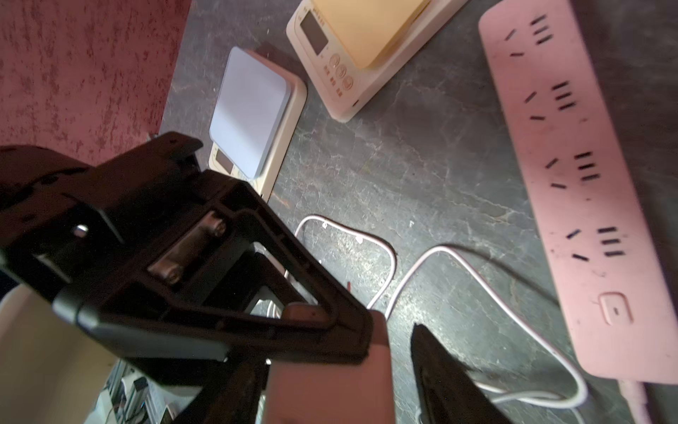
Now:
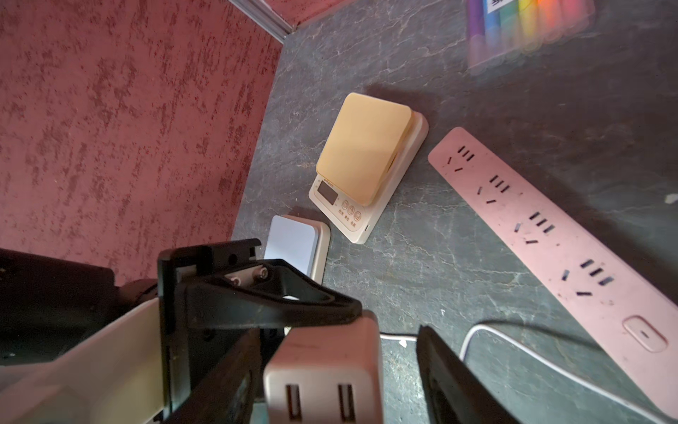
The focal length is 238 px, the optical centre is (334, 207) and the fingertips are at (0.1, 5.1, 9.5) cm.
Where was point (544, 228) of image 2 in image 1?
[585, 175]
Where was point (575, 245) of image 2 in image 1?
[608, 206]
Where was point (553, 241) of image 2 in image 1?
[585, 194]
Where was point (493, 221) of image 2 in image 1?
[525, 145]
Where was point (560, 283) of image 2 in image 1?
[561, 240]
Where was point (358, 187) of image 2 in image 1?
[360, 40]
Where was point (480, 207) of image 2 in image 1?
[517, 122]
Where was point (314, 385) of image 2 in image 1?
out of view
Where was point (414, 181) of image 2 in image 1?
[440, 54]
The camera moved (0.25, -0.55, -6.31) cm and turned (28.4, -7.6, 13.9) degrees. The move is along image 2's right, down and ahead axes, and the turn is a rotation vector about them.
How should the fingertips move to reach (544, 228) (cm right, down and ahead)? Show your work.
In image 1: (585, 175)
Lens distortion: small
With the camera's turn undone = (585, 175) rotated by (-28.4, 7.6, -13.9) degrees = (656, 224)
Disparity in x = 656 - 544 = 112 px
Pixels from centre = 656 - 334 = 322 px
Depth = (focal length * move right - pixels from centre * move ahead) / disparity = (238 * 0.25 - 322 * (-6.31)) / 112 = (59.5 - (-2031.82)) / 112 = 2091.32 / 112 = 18.7 cm
Right of the camera = (x - centre x) * depth / focal length = (544 - 334) * 18.7 / 238 = 16.5 cm
Down from the camera = (y - centre y) * depth / focal length = (228 - 207) * 18.7 / 238 = 1.6 cm
From the fingertips = (right, down, depth) - fingertips = (16.5, 1.6, 18.7) - (0.1, 5.1, 9.5) = (16.4, -3.5, 9.2) cm
Would closing now pinch that exact spot? no
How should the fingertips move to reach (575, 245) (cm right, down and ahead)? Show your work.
In image 1: (608, 206)
Lens distortion: small
With the camera's turn undone = (608, 206) rotated by (-28.4, 7.6, -13.9) degrees = (720, 251)
Disparity in x = 720 - 575 = 145 px
Pixels from centre = 720 - 334 = 386 px
Depth = (focal length * move right - pixels from centre * move ahead) / disparity = (238 * 0.25 - 386 * (-6.31)) / 145 = (59.5 - (-2435.66)) / 145 = 2495.16 / 145 = 17.2 cm
Right of the camera ≈ 17.5 cm
Down from the camera ≈ 2.6 cm
From the fingertips = (right, down, depth) - fingertips = (17.5, 2.6, 17.2) - (0.1, 5.1, 9.5) = (17.4, -2.5, 7.7) cm
Would closing now pinch that exact spot? no
